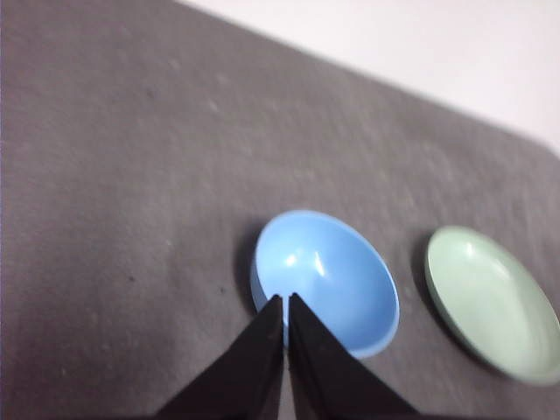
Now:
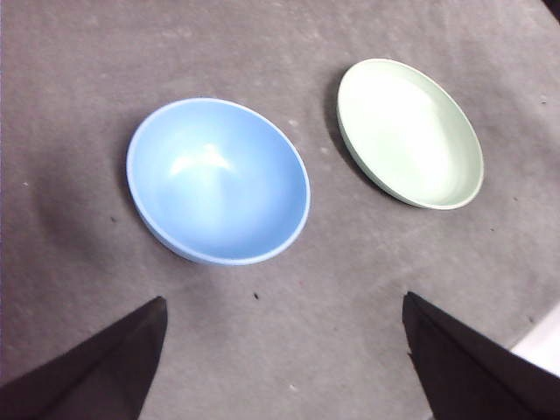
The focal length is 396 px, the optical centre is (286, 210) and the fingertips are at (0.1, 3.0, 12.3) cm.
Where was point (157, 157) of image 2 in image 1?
[275, 249]
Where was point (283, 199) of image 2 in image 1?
[371, 315]
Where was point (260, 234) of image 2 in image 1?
[345, 337]
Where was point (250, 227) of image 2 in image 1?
[335, 331]
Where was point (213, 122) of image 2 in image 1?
[324, 237]
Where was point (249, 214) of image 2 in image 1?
[336, 321]
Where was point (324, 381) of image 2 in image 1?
out of view
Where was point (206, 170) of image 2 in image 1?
[307, 273]
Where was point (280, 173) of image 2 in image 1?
[372, 293]
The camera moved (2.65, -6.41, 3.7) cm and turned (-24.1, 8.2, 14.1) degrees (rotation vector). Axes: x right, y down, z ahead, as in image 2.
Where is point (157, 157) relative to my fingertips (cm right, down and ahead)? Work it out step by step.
In image 1: (275, 249)
Lens distortion: small
Corrected for the turn = (275, 249) rotated by (24.1, -8.2, -14.1) degrees = (204, 88)
Disparity in y = 88 − 157 = -69 px
Pixels from centre = 88 − 210 = -122 px
Depth = (focal length × move down − pixels from centre × move ahead) ÷ disparity = (396 × (-6.41) − (-122) × 3.7) ÷ (-69) = (-2538.36 − (-451.4)) ÷ (-69) = -2086.96 ÷ (-69) = 30.2 cm
Right of the camera = (x − centre x) × depth ÷ focal length = (157 − 286) × 30.2 ÷ 396 = -9.8 cm
Down from the camera = (y − centre y) × depth ÷ focal length = (157 − 210) × 30.2 ÷ 396 = -4.0 cm
Offset = (right, down, depth) − fingertips = (-9.8, -4.0, 30.2) − (0.1, 3.0, 12.3) = (-9.9, -7.0, 17.9) cm
Between the fingers? no
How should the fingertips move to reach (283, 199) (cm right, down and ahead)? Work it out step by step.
In image 1: (371, 315)
Lens distortion: small
Corrected for the turn = (371, 315) rotated by (24.1, -8.2, -14.1) degrees = (314, 130)
Disparity in y = 130 − 199 = -69 px
Pixels from centre = 130 − 210 = -80 px
Depth = (focal length × move down − pixels from centre × move ahead) ÷ disparity = (396 × (-6.41) − (-80) × 3.7) ÷ (-69) = (-2538.36 − (-296)) ÷ (-69) = -2242.36 ÷ (-69) = 32.5 cm
Right of the camera = (x − centre x) × depth ÷ focal length = (283 − 286) × 32.5 ÷ 396 = -0.2 cm
Down from the camera = (y − centre y) × depth ÷ focal length = (199 − 210) × 32.5 ÷ 396 = -0.9 cm
Offset = (right, down, depth) − fingertips = (-0.2, -0.9, 32.5) − (0.1, 3.0, 12.3) = (-0.3, -3.9, 20.2) cm
Between the fingers? no
